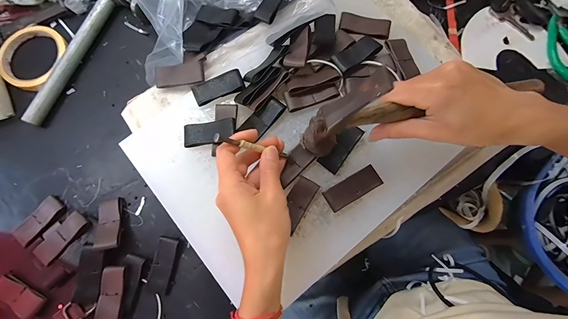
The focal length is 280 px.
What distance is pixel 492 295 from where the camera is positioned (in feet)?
1.21

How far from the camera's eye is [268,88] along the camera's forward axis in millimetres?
324

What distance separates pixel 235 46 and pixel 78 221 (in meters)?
0.29

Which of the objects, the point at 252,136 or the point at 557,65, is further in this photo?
the point at 557,65

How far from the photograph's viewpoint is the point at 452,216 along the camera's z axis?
0.41m

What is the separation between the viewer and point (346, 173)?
31.6 centimetres

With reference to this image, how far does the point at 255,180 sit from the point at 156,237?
0.16 metres

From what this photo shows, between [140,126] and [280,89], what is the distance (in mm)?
182

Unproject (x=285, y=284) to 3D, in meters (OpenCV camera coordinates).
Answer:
(0.002, 0.125, 0.282)

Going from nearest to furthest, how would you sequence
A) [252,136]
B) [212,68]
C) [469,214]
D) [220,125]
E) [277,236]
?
[277,236] → [252,136] → [220,125] → [212,68] → [469,214]

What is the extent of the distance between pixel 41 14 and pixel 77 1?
58mm

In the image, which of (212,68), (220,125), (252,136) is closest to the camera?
(252,136)

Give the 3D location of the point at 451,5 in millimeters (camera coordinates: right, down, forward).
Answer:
(244, -226, 412)

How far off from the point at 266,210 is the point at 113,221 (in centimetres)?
22.2

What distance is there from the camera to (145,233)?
1.148 ft

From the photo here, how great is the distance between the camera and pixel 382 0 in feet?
1.27

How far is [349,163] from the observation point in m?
0.32

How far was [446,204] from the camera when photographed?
423 mm

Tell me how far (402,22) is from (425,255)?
0.35 m

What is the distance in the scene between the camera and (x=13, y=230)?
1.142 ft

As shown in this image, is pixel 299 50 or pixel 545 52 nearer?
pixel 299 50

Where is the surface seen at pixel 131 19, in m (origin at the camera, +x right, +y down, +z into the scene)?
(-0.225, -0.208, 0.417)
